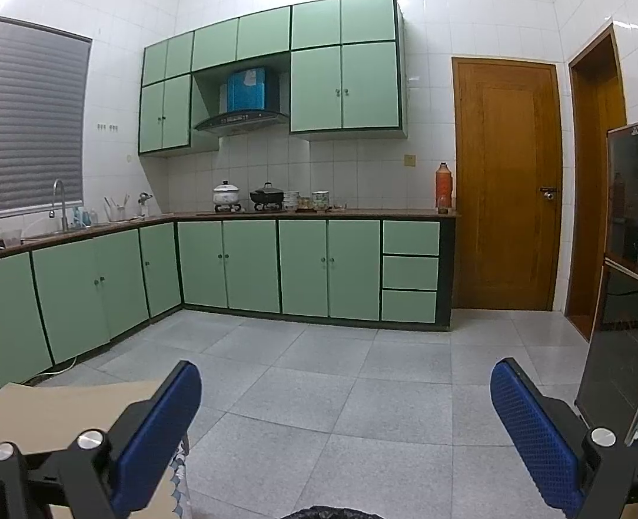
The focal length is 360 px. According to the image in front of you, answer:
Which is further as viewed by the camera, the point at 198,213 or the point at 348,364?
the point at 198,213

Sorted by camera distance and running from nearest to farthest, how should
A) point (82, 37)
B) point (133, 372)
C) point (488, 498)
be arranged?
point (488, 498)
point (133, 372)
point (82, 37)

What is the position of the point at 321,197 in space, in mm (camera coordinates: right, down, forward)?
(12, -434, 2526)

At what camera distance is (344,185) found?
9.385ft

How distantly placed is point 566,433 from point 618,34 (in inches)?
94.83

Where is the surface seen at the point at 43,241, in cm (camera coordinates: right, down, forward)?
(-159.0, -9.9, 163.2)

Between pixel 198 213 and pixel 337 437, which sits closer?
pixel 337 437

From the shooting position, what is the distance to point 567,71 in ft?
6.911

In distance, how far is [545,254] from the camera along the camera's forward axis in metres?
2.467

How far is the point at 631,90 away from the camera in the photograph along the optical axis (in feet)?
4.068

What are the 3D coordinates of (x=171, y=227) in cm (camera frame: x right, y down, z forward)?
(-120.3, -26.1, 277.3)

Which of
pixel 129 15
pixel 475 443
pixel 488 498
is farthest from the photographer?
pixel 129 15

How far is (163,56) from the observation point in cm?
270.9

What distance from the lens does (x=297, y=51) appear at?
2.342 m

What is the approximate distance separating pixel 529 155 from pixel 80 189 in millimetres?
3514

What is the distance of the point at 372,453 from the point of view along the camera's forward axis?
48.06 inches

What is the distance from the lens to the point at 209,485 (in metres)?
1.045

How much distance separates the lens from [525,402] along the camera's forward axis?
90mm

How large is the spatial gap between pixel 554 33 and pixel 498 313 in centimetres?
242.7

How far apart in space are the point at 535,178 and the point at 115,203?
344.6cm

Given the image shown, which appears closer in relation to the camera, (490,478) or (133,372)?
(490,478)

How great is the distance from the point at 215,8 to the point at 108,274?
9.141 ft

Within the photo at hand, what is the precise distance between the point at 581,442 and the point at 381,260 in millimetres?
2296
